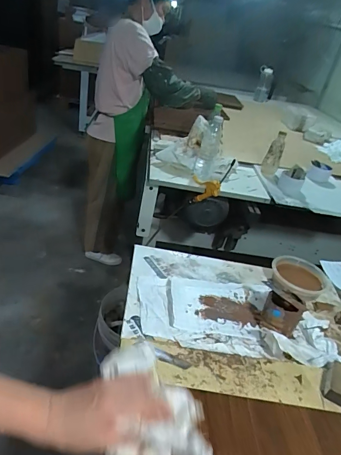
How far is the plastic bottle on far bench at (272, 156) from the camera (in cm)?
132.8
